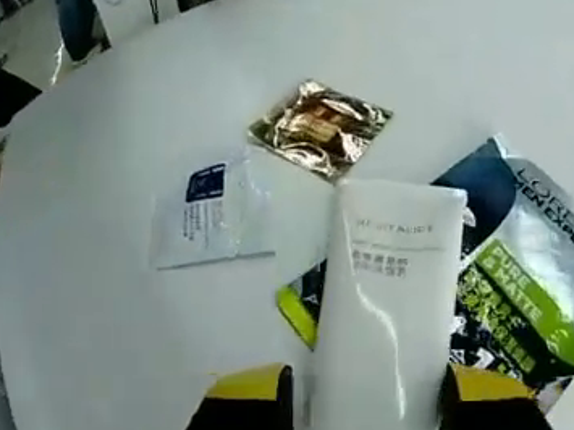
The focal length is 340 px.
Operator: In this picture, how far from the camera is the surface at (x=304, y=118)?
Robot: Depth: 8 inches.
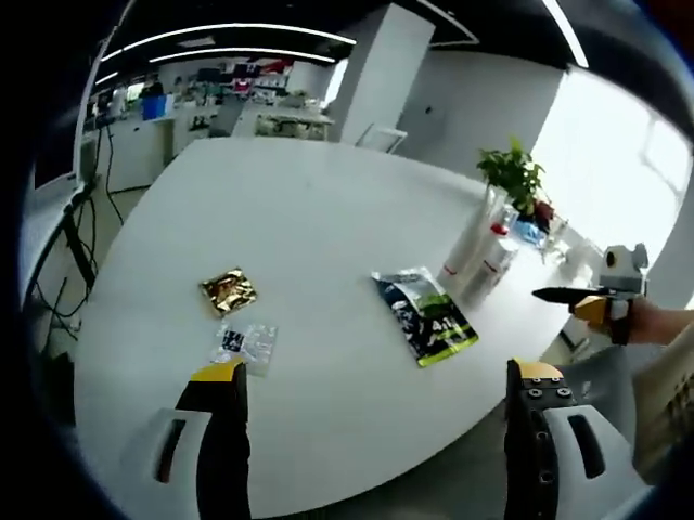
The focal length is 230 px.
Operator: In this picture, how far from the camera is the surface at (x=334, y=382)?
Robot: Depth: 8 inches.
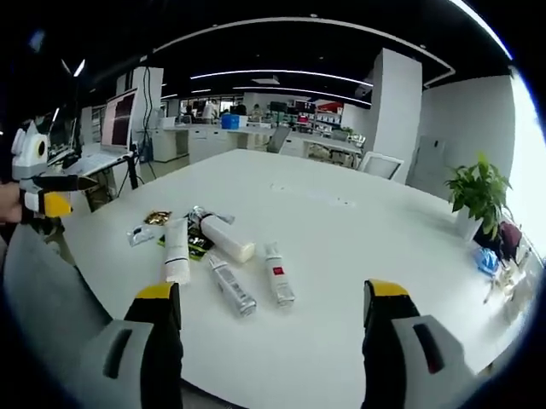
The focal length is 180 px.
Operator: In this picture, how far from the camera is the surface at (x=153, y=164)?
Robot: Depth: 123 inches.
